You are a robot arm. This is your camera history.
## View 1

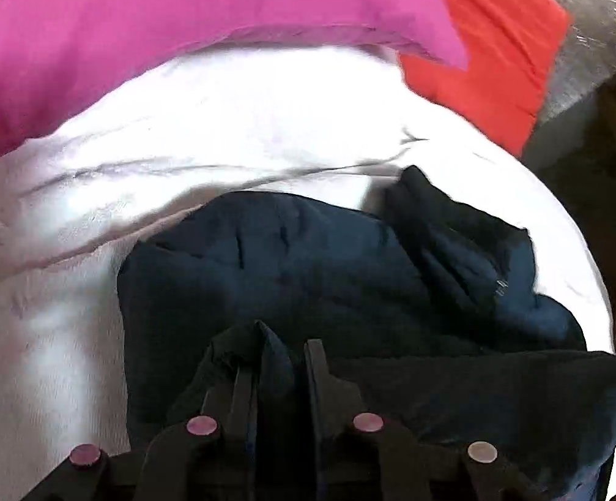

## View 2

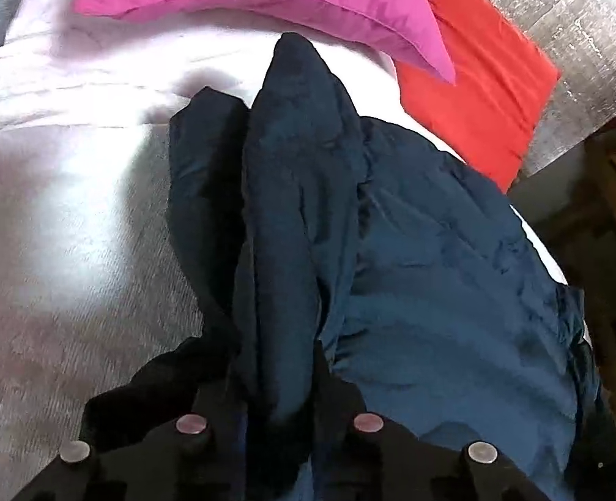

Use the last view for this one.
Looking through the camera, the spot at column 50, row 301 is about 14 centimetres away.
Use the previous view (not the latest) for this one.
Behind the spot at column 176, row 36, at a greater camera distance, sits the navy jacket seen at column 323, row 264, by 8 centimetres.
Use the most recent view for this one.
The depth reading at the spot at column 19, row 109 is 16 centimetres.
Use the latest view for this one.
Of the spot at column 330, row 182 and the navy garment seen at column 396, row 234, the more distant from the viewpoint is the navy garment seen at column 396, row 234.
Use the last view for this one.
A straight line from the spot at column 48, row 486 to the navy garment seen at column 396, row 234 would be 21 centimetres long.
